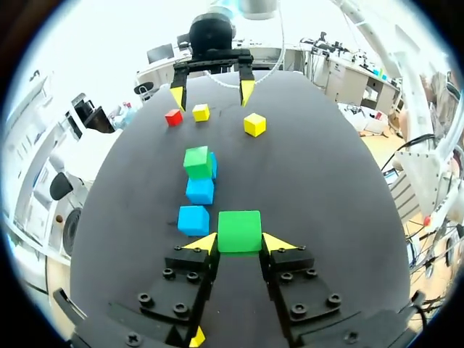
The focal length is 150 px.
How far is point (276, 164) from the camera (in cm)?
24.7
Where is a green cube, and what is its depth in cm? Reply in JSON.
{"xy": [239, 228], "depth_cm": 10.5}
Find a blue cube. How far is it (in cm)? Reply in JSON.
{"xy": [193, 217], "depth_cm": 17.3}
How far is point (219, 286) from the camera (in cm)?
14.7
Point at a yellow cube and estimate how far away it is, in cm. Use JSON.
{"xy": [254, 122], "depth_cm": 26.8}
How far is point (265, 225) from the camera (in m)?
0.190
